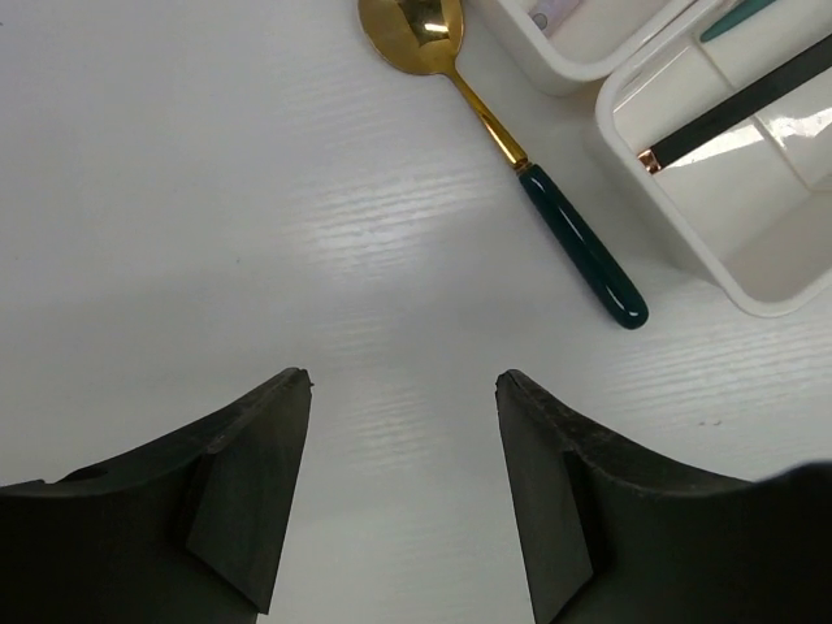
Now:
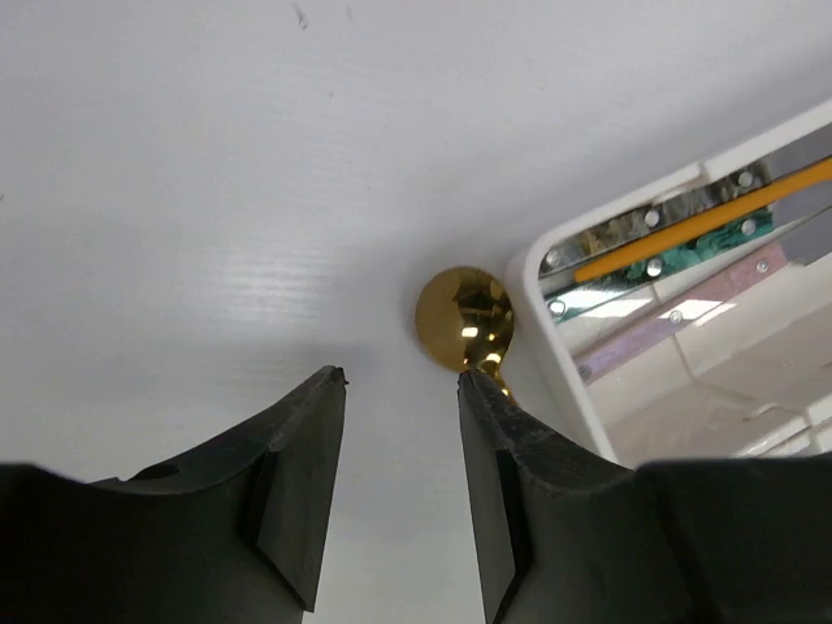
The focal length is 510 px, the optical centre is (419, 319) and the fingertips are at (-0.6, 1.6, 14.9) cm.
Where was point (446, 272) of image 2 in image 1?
out of view
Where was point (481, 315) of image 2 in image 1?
[424, 2]
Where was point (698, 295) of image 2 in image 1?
out of view
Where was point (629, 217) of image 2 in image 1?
out of view
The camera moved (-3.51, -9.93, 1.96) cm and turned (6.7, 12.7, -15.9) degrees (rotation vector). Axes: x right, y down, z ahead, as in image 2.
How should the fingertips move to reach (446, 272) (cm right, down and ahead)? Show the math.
Same point in image 1: out of view, so can't triangulate
Depth by eye ≈ 20.1 cm
Right of the camera = (x - centre x) · depth / focal length = (446 - 419) · 20.1 / 510 = 1.1 cm
Down from the camera = (y - centre y) · depth / focal length = (272 - 319) · 20.1 / 510 = -1.9 cm
Offset = (right, down, depth) - fingertips = (1.1, -1.9, 20.1) - (-0.6, 1.6, 14.9) = (1.7, -3.5, 5.2) cm
Between the fingers? no
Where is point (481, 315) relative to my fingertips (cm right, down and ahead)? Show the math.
Same point in image 1: (424, 2)
Lens distortion: small
Corrected for the turn = (424, 2) rotated by (-6.7, -12.7, 15.9) degrees = (389, 75)
Shift in y = 75 - 315 = -240 px
Pixels from centre = 75 - 319 = -244 px
Depth = (focal length · move down - pixels from centre · move ahead) / shift = (510 · (-9.93) - (-244) · 1.96) / (-240) = (-5064.3 - (-478.24)) / (-240) = -4586.06 / (-240) = 19.1 cm
Right of the camera = (x - centre x) · depth / focal length = (481 - 419) · 19.1 / 510 = 2.3 cm
Down from the camera = (y - centre y) · depth / focal length = (315 - 319) · 19.1 / 510 = -0.1 cm
Offset = (right, down, depth) - fingertips = (2.3, -0.1, 19.1) - (-0.6, 1.6, 14.9) = (2.9, -1.7, 4.2) cm
Between the fingers? no
